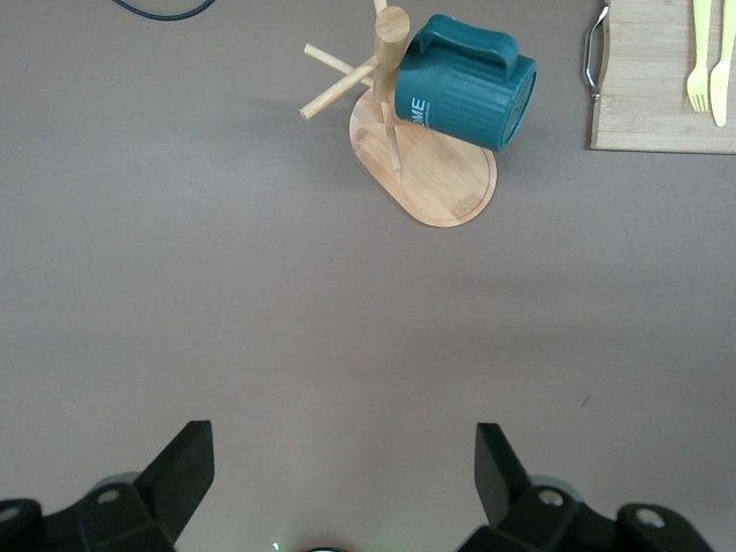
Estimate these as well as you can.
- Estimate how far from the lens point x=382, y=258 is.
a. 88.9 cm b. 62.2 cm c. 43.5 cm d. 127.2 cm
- b
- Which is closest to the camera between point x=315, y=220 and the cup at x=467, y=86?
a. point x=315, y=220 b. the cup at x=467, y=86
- b
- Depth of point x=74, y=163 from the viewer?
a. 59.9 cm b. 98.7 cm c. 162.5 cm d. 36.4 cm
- a
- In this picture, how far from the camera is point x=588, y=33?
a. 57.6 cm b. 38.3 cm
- a
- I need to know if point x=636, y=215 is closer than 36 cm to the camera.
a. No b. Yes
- a
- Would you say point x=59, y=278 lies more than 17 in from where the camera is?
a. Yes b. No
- a
